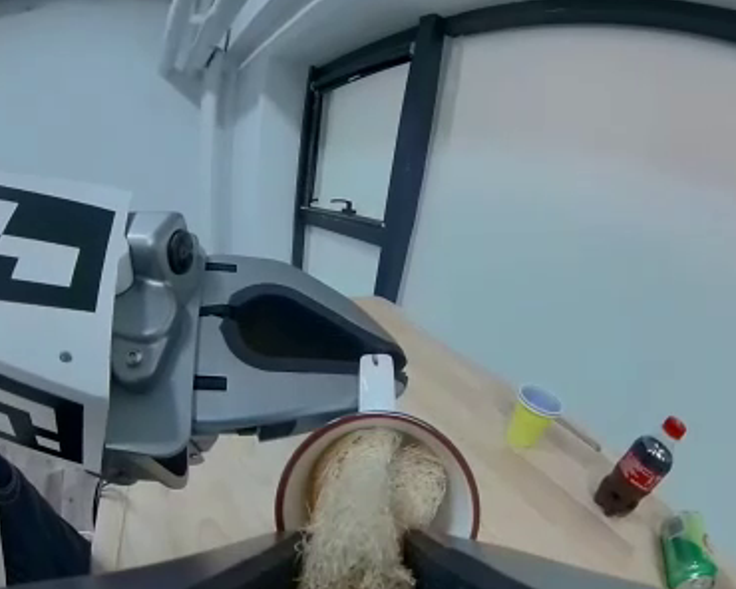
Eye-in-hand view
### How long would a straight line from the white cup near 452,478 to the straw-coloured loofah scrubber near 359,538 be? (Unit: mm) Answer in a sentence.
I get 44 mm.

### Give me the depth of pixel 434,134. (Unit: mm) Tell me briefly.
Looks like 1168 mm.

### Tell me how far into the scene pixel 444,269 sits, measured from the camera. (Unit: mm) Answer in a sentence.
It's 1164 mm away.

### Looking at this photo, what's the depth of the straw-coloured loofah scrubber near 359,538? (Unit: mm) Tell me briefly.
Roughly 76 mm.

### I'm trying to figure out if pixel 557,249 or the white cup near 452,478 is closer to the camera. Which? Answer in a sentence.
The nearer one is the white cup near 452,478.

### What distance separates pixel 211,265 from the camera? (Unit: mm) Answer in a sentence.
That's 141 mm.

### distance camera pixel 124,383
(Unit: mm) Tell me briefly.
Around 81 mm.

